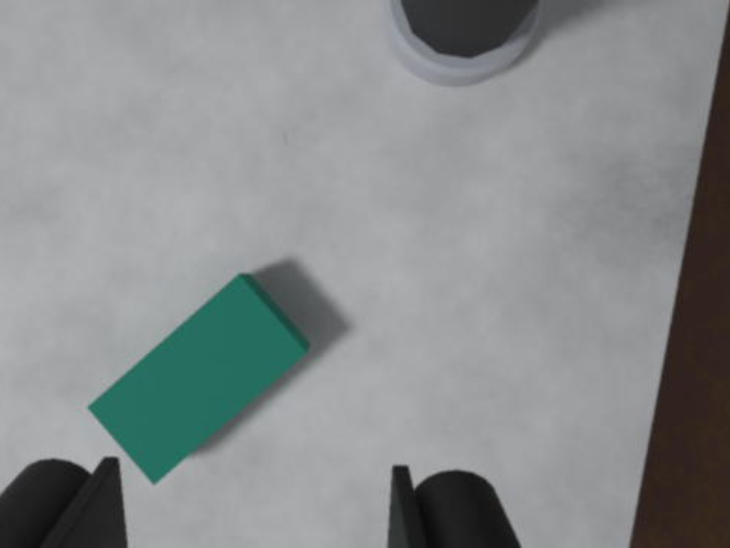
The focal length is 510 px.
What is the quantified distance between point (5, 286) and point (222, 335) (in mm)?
150

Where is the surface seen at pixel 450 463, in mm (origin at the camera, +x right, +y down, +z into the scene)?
(51, 115, 313)

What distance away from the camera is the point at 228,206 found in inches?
11.94

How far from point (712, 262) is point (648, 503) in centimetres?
44.9

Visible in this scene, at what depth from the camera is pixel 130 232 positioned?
0.982 ft

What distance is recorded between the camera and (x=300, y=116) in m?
0.306

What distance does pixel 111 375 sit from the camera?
0.982ft

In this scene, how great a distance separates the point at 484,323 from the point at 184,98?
0.228 metres

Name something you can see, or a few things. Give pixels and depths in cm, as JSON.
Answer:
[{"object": "block", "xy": [199, 376], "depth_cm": 26.9}]

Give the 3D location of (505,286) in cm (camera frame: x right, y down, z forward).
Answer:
(8.4, 0.8, 31.4)

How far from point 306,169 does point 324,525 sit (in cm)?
21.7

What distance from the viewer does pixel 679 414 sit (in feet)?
3.182

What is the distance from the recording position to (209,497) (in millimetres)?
304

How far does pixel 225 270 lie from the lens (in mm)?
303

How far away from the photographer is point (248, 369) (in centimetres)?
27.1
